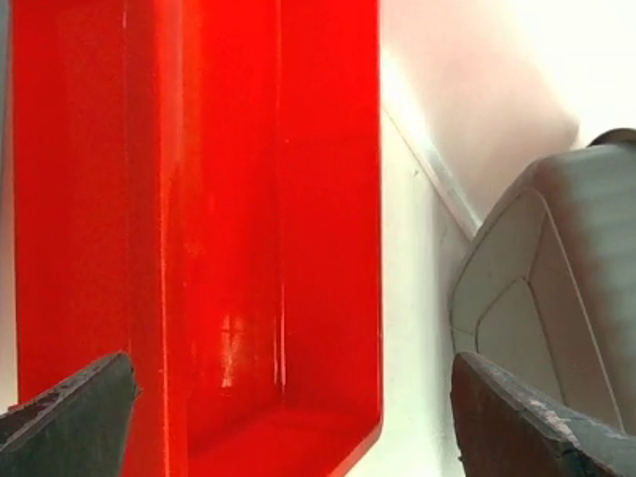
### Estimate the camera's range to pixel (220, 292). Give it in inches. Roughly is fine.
I'd estimate 15 inches.

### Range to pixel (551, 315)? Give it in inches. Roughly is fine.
Close to 14 inches.

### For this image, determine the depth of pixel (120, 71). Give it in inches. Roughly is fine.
8 inches from the camera.

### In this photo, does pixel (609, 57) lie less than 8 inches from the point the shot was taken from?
No

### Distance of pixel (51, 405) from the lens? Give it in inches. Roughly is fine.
Estimated at 4 inches.

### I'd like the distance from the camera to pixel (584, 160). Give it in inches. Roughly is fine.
Depth: 14 inches.

